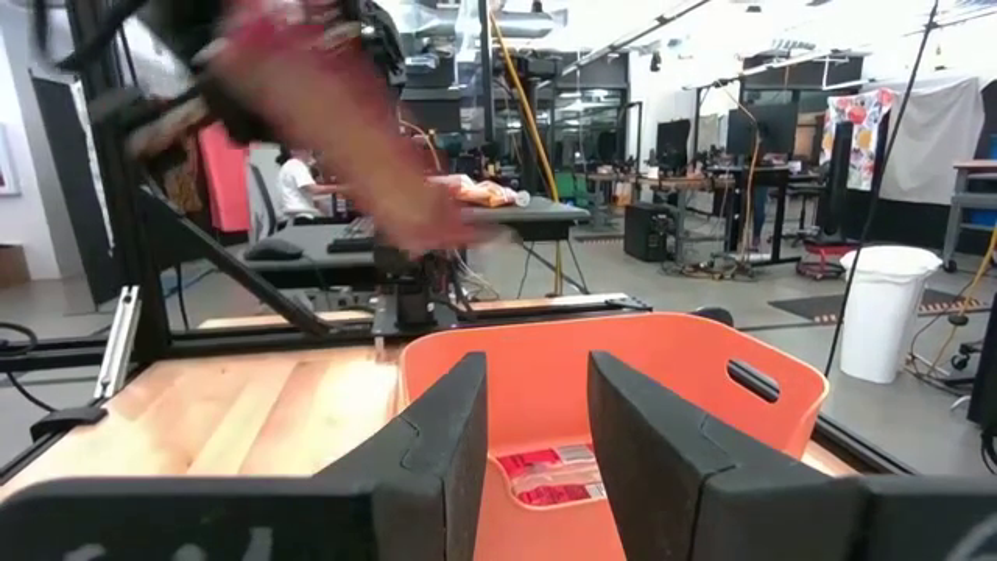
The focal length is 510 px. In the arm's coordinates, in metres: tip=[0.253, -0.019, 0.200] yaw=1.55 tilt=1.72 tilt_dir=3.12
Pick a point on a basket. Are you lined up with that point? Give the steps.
Basket: at (670, 352)
Going straight down, the gripper lands: below the picture
Error right in the picture ≈ 0.143 m
Error up in the picture ≈ 0.322 m
Picture right, in the arm's axes = (cos(yaw), sin(yaw)) = (cos(1.55), sin(1.55)) = (0.021, 1.000)
Picture up, in the arm's axes = (-sin(yaw), cos(yaw)) = (-1.000, 0.021)
Move = error right * picture right + error up * picture up = 0.143 * (0.021, 1.000) + 0.322 * (-1.000, 0.021) = (-0.319, 0.150) m
Target = tip + move = (0.253, -0.019) + (-0.319, 0.150) = (-0.066, 0.131) m
Distance to move = sqrt((-0.319)^2 + 0.150^2) = 0.353 m
Lined up (within 0.02 m)? 0.353 >= 0.02, so no
